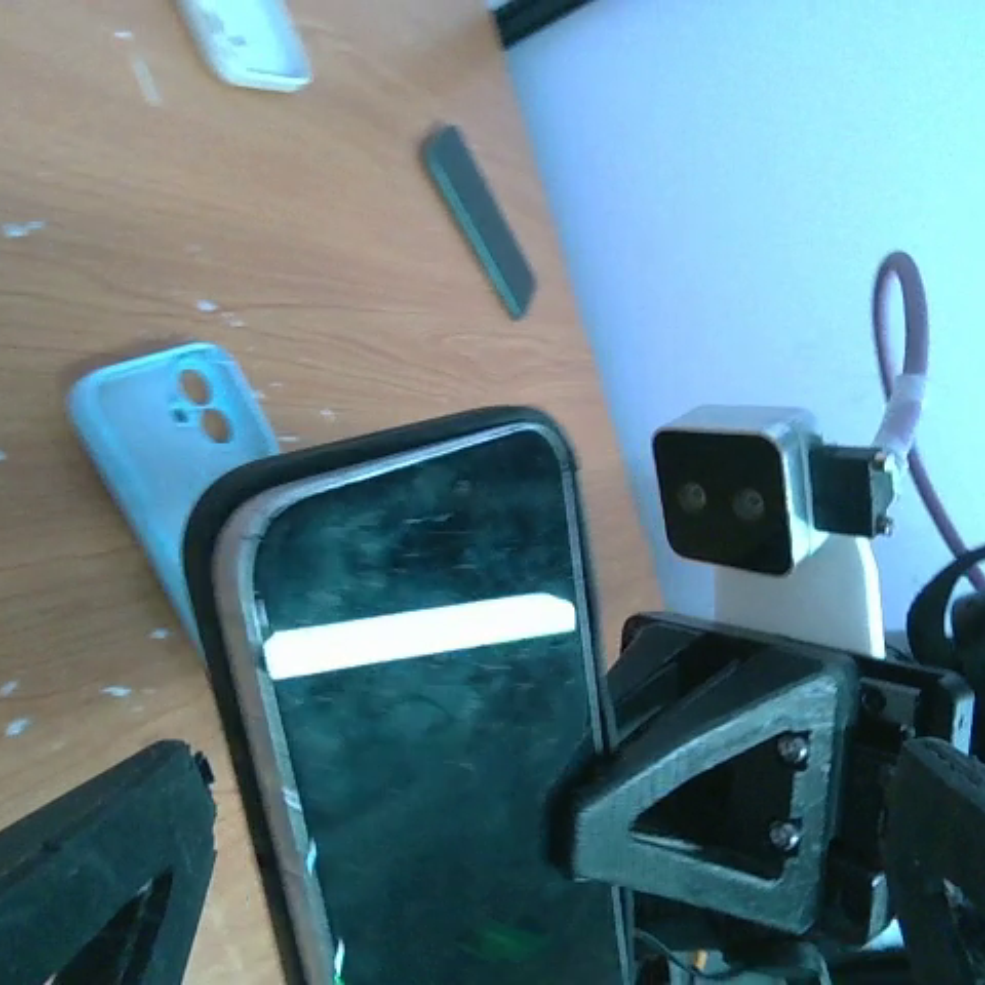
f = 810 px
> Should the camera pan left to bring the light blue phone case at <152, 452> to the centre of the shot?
yes
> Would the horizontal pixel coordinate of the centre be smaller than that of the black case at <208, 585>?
no
